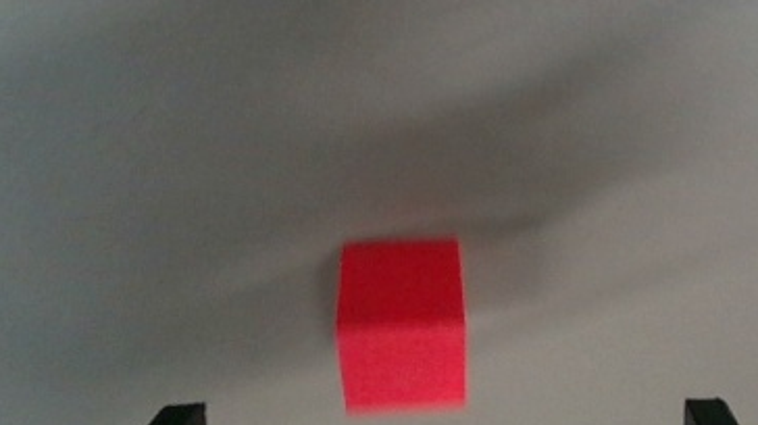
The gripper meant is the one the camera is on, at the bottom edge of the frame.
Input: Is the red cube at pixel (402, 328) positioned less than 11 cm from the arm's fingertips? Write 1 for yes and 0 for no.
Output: 1
